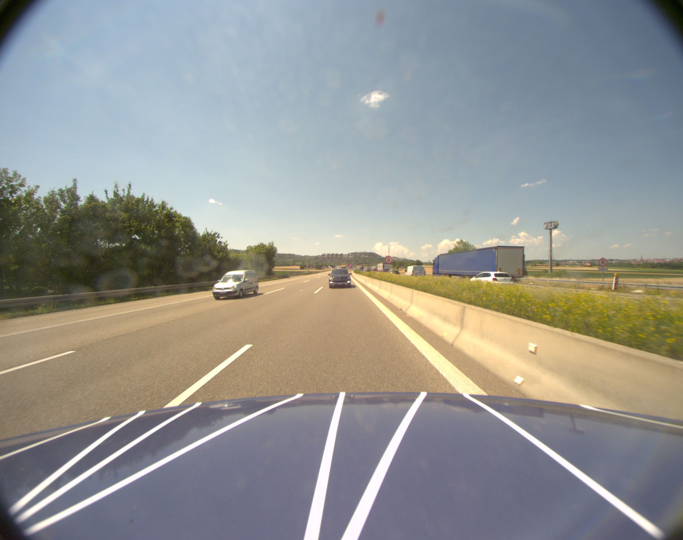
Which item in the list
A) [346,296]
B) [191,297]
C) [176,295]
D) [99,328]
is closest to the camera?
[99,328]

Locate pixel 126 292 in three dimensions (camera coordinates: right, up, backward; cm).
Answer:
(-1371, -125, -1518)

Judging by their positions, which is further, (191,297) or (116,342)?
(191,297)

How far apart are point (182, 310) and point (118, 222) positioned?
13030 millimetres

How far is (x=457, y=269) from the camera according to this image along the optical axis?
30.2m

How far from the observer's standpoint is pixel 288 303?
12.4 m

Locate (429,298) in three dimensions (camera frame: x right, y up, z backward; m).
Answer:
(2.72, -0.81, -7.56)

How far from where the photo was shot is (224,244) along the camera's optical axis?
37.9 metres

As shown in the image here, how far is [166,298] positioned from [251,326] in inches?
542

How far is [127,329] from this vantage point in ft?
24.9

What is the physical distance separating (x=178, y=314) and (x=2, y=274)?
29.3ft

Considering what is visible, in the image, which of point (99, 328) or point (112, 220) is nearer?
point (99, 328)

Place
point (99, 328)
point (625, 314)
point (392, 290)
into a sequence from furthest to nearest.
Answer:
point (392, 290), point (99, 328), point (625, 314)

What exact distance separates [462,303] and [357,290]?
12829 mm

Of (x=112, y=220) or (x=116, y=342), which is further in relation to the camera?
(x=112, y=220)

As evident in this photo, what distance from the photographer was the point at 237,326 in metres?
7.53

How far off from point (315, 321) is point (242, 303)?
6751 mm

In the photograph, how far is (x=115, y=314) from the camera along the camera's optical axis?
1072 cm

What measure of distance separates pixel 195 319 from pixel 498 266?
24059mm

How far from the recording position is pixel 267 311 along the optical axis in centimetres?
1043

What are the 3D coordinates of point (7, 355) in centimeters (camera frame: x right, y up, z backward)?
(-331, -82, -237)

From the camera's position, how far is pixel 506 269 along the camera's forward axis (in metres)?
21.3

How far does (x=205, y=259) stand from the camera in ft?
103
